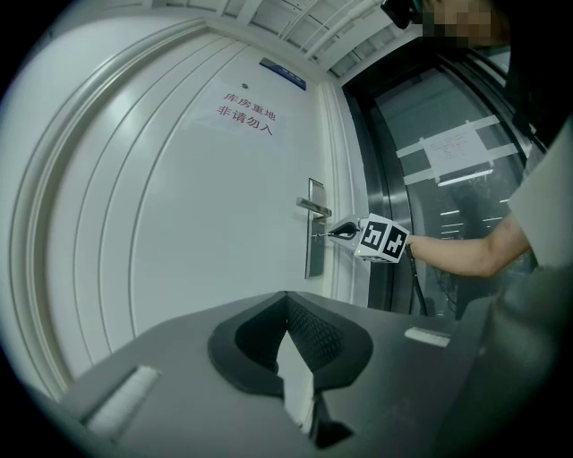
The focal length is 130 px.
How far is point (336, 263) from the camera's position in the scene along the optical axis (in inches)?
16.82

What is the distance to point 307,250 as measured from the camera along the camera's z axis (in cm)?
40.2

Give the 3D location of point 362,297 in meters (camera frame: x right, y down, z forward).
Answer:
(0.313, 0.304, 0.481)

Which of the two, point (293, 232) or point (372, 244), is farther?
point (293, 232)

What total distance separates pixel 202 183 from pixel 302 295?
11.80 inches

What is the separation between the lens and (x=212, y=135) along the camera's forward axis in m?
0.282

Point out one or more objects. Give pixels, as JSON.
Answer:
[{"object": "dark glass wall", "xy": [448, 180]}]

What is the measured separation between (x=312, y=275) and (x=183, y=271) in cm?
33.9

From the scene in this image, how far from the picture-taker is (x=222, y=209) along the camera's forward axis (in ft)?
0.935

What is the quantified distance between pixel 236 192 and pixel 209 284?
21.7 cm

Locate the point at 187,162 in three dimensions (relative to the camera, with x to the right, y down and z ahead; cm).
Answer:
(-22.5, -14.2, 24.8)

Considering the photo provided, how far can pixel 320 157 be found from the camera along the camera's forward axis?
49.3 centimetres

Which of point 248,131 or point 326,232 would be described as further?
point 326,232

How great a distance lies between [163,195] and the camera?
8.54 inches

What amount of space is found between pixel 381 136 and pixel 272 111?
69.3cm

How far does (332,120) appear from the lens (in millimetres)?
565

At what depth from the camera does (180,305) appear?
209 millimetres

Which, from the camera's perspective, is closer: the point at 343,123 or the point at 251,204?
the point at 251,204
